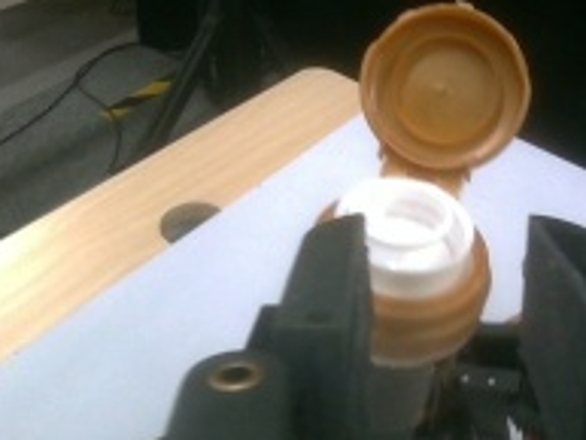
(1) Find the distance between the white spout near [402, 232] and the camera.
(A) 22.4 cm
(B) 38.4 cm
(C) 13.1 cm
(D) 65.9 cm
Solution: (C) 13.1 cm
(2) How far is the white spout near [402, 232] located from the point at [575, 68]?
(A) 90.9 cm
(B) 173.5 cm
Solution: (A) 90.9 cm
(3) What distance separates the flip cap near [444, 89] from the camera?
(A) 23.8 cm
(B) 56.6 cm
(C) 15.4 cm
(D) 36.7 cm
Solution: (C) 15.4 cm
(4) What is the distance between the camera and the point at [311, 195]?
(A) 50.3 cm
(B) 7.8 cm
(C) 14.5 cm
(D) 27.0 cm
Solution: (A) 50.3 cm
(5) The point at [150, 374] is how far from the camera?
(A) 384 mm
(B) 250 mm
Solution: (A) 384 mm
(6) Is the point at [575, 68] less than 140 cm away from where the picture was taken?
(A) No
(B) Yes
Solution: (B) Yes
